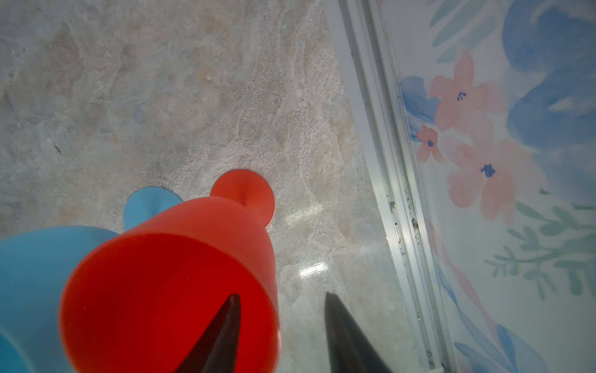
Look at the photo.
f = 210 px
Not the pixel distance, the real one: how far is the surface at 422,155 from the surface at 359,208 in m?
approx. 0.103 m
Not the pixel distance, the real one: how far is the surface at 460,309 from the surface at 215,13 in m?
approx. 0.453 m
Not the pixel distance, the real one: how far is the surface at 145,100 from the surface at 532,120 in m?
approx. 0.322 m
